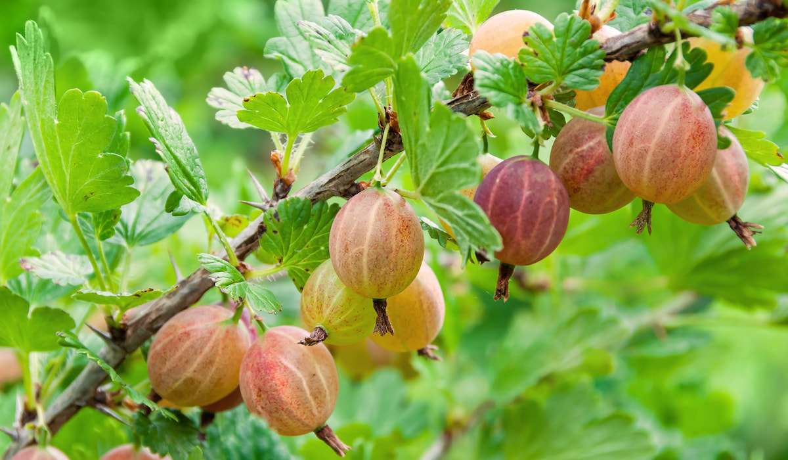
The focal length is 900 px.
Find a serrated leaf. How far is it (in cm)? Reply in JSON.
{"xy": [171, 141], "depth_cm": 18.8}
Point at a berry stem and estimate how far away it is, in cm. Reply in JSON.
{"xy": [575, 112], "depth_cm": 18.0}
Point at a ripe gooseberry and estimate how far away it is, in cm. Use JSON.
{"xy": [375, 248], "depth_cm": 17.0}
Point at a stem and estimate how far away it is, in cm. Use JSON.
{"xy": [87, 252], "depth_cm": 20.6}
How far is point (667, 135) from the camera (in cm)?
16.8
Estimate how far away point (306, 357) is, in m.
0.190
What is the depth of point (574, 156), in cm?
18.3
